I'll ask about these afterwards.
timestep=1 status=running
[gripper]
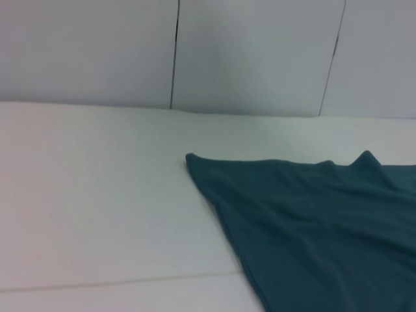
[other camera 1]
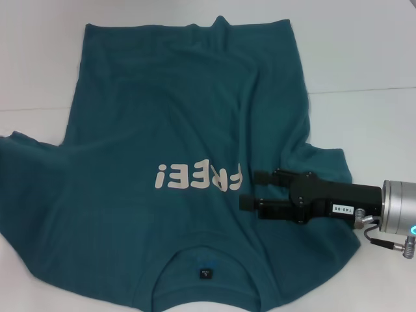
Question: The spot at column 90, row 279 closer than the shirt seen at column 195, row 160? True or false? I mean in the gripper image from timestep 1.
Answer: true

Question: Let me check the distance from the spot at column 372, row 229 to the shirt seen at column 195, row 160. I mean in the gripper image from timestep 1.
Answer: about 272 millimeters

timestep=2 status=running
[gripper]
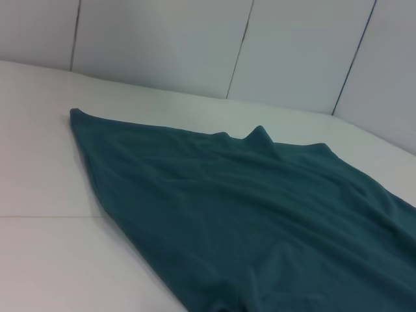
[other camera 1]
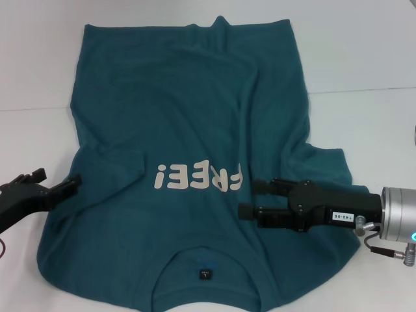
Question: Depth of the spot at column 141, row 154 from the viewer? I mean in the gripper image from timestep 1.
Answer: about 665 millimeters

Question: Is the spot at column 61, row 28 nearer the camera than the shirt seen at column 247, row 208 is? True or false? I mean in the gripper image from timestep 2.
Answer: false

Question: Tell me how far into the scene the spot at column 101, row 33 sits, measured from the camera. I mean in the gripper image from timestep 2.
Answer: about 868 millimeters

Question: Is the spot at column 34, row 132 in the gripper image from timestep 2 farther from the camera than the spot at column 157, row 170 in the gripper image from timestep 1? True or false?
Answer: false

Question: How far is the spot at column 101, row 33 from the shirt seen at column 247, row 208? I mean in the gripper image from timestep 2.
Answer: about 591 millimeters

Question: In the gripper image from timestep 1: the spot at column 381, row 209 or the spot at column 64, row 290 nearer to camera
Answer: the spot at column 64, row 290

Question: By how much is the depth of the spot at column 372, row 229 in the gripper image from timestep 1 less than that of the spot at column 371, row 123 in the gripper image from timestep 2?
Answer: 610 millimeters

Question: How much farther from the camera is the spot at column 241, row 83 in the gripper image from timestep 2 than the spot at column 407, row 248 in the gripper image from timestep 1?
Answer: 584 millimeters

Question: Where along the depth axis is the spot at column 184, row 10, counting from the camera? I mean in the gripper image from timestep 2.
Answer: about 914 millimeters

